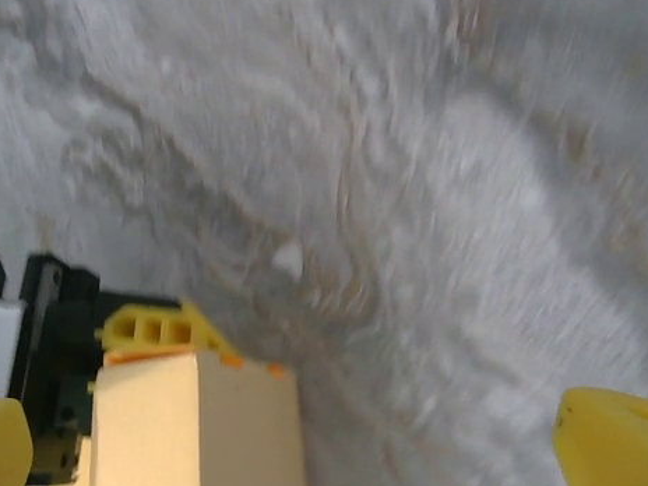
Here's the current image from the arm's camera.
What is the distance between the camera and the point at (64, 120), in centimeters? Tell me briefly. Its depth is about 41.5 centimeters.
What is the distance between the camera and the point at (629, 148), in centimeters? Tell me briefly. Its depth is about 24.4 centimeters.
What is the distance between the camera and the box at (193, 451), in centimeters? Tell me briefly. Its depth is about 18.3 centimeters.
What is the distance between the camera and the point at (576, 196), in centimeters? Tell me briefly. Its depth is about 25.0 centimeters.
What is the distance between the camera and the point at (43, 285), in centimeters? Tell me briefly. Its depth is about 24.8 centimeters.
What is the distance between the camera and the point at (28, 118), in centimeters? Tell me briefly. Its depth is about 43.7 centimeters.
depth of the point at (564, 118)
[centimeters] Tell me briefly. Maybe 25.8 centimeters.
